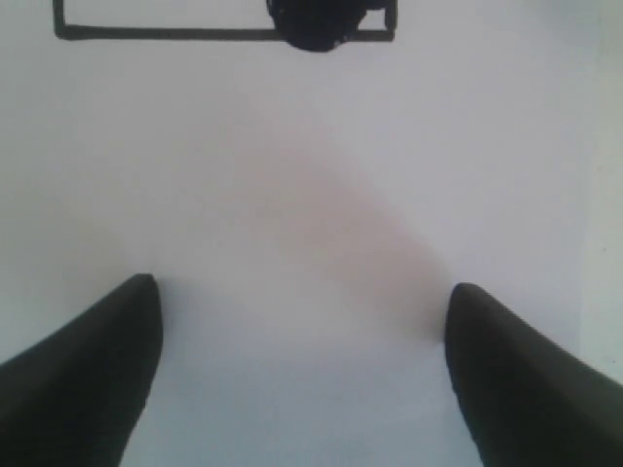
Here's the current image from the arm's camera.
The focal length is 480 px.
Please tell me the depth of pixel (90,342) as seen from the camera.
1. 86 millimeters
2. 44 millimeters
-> 1.
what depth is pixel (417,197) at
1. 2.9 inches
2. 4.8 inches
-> 2.
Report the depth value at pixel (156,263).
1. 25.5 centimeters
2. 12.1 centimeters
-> 2.
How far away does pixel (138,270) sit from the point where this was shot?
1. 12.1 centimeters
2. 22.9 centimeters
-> 1.
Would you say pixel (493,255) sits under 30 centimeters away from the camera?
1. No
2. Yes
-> 2.
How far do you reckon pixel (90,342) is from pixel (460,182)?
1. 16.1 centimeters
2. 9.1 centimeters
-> 2.
